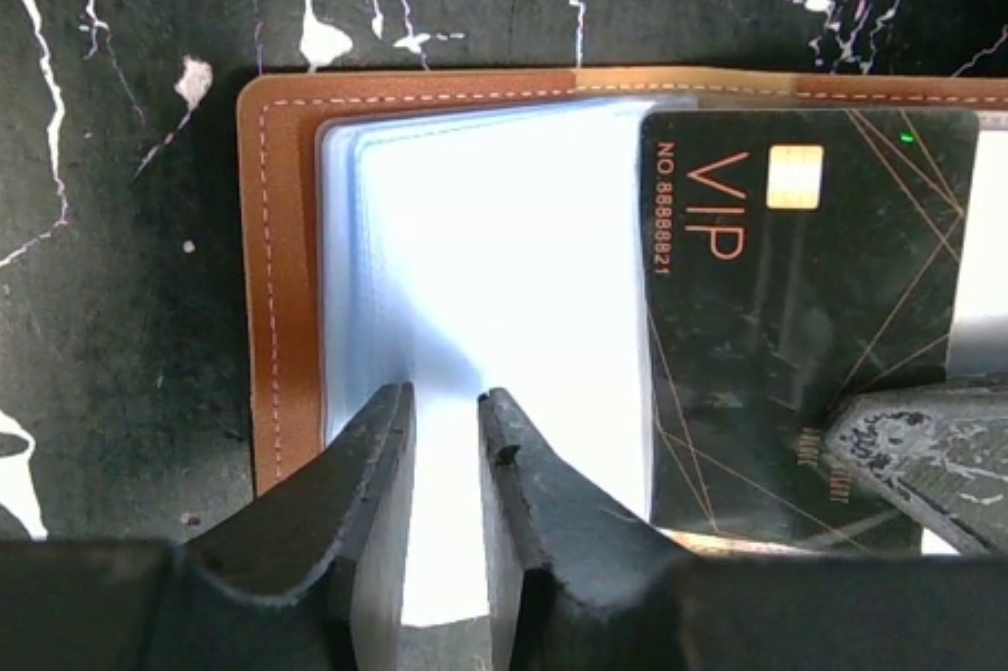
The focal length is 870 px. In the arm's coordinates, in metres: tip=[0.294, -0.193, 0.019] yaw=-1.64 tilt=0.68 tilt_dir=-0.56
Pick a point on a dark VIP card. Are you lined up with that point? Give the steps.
Dark VIP card: pixel (800, 231)
Going straight down, the gripper lands at: (433, 398)
Gap right in the image ≈ 0.061 m
Gap up in the image ≈ 0.030 m
Image right, in the arm's axes = (cos(yaw), sin(yaw)) = (cos(-1.64), sin(-1.64)) = (-0.069, -0.998)
Image up, in the arm's axes = (-sin(yaw), cos(yaw)) = (0.998, -0.069)
Move = gap right · image right + gap up · image up = 0.061 · (-0.069, -0.998) + 0.030 · (0.998, -0.069) = (0.026, -0.063) m
New position = tip + move = (0.294, -0.193) + (0.026, -0.063) = (0.320, -0.256) m
Length of the move = √(0.026² + (-0.063)²) = 0.068 m
Lined up (within 0.02 m)? 0.068 ≥ 0.02, so no
